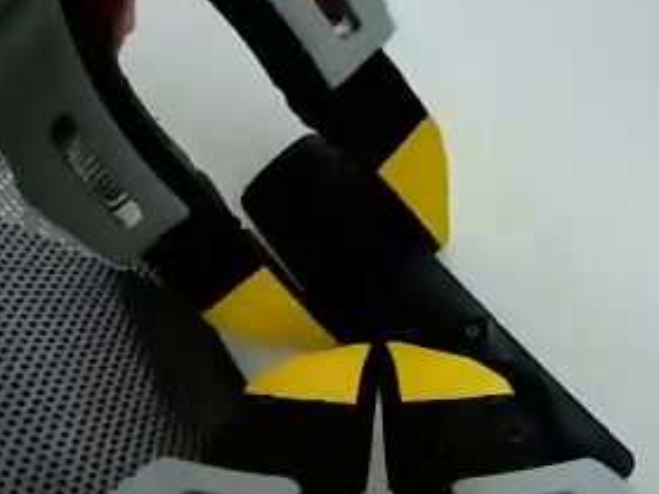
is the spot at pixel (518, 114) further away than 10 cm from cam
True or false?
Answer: true
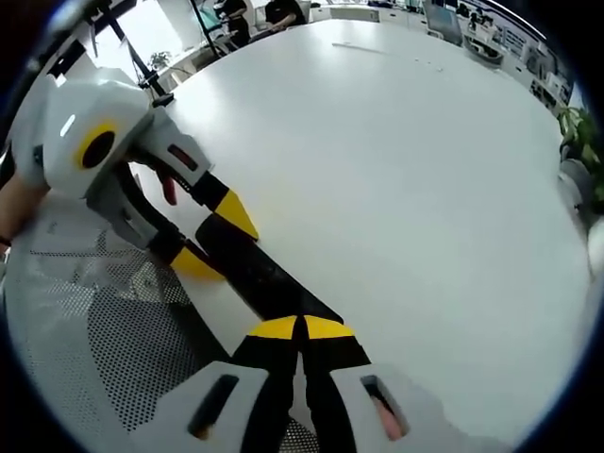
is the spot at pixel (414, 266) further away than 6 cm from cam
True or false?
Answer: true
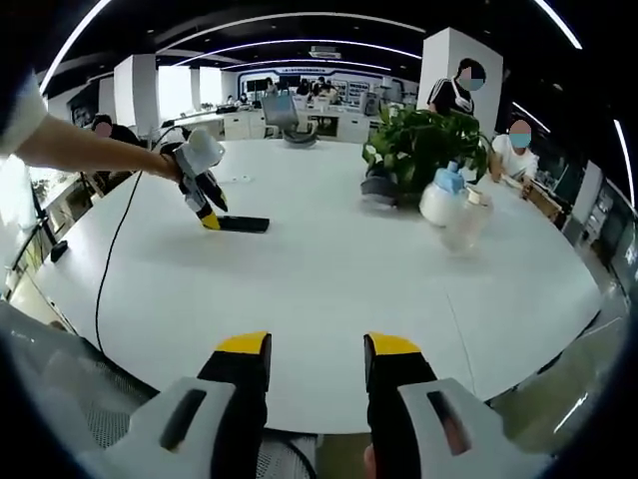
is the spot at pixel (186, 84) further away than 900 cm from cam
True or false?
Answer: false
